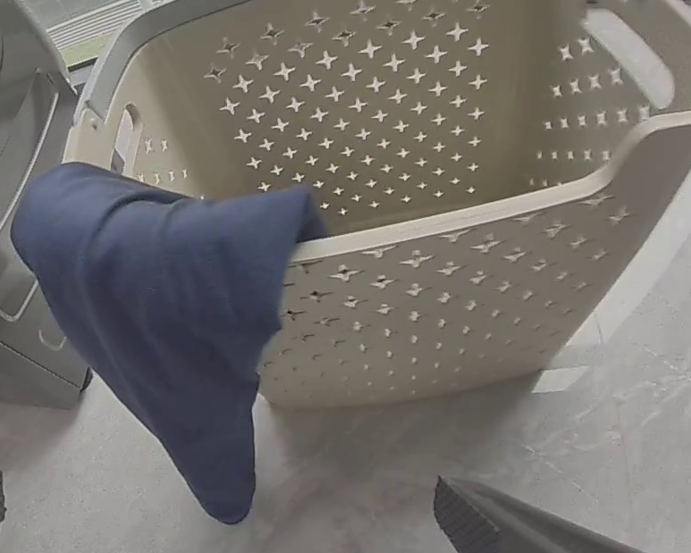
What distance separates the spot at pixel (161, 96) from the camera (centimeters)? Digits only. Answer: 36.1
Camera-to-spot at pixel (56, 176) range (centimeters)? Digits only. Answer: 20.9
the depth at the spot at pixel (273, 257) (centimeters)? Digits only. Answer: 18.9
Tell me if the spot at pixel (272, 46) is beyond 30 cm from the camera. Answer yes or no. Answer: yes
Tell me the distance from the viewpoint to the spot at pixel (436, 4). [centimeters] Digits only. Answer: 36.4
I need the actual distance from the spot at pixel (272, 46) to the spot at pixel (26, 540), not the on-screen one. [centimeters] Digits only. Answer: 62.3
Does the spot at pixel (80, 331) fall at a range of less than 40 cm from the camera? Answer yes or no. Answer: yes
